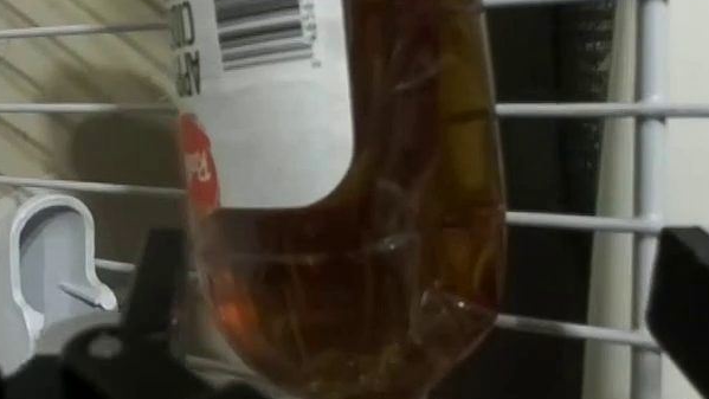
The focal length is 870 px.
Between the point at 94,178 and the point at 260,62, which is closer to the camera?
the point at 260,62

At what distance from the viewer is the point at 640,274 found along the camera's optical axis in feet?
0.644

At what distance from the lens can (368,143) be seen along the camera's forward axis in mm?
158

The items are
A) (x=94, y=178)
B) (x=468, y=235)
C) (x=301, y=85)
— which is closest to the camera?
(x=301, y=85)

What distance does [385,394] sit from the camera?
0.176 m

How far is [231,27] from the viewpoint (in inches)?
6.18

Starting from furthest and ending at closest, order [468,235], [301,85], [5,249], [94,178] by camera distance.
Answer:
[94,178] > [5,249] > [468,235] > [301,85]

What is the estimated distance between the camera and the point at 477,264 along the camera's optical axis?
18.1cm

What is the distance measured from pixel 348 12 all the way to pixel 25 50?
0.836 feet

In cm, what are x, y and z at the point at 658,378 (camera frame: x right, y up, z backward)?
(6.5, -3.9, -20.1)

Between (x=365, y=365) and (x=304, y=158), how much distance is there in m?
0.043

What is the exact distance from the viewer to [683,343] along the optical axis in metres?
0.158

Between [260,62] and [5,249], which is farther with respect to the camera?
[5,249]

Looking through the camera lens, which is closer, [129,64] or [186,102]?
[186,102]

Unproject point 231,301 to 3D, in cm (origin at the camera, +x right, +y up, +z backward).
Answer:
(-2.5, -2.0, -17.4)

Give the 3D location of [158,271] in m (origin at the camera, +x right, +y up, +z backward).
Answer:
(-0.031, -0.012, -0.137)

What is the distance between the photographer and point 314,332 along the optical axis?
16.7 centimetres

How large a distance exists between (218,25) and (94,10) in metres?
0.262

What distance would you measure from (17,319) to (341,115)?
14.2cm

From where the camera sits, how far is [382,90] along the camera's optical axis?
15.9 cm

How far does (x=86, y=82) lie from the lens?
0.394 meters

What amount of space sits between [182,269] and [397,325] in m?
0.045
